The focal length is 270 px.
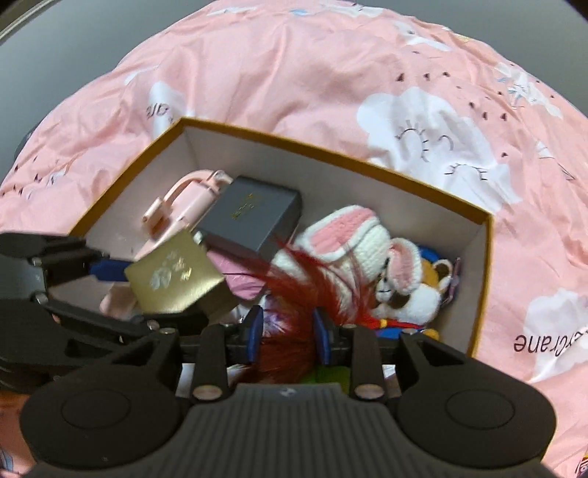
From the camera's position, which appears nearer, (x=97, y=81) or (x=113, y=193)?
(x=113, y=193)

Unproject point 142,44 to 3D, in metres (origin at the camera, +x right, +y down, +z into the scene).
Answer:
(-0.400, -0.548, 0.510)

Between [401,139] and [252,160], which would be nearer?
[252,160]

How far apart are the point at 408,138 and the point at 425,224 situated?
0.146m

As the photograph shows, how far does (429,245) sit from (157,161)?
0.262 m

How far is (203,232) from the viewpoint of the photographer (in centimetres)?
25.1

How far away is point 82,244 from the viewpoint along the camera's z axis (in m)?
0.161

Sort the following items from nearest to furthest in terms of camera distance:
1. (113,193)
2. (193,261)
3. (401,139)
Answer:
(193,261)
(113,193)
(401,139)

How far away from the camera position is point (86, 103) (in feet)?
1.258

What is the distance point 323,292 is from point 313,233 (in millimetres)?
44

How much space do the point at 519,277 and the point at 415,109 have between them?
0.229 m

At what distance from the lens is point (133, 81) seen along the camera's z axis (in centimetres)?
32.8

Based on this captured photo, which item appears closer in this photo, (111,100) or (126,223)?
(126,223)

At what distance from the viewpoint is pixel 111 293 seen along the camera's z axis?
206 mm

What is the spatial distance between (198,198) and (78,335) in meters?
0.191

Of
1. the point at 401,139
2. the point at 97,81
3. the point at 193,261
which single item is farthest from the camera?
the point at 97,81

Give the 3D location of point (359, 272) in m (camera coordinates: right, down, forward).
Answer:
(0.051, 0.019, 0.197)

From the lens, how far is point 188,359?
8.4 cm

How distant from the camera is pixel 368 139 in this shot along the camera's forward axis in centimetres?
30.1

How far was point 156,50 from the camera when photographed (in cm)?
47.9

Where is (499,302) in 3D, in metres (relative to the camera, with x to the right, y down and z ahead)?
(0.196, 0.052, 0.199)

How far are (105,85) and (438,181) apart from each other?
0.658 m

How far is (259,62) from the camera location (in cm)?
32.5
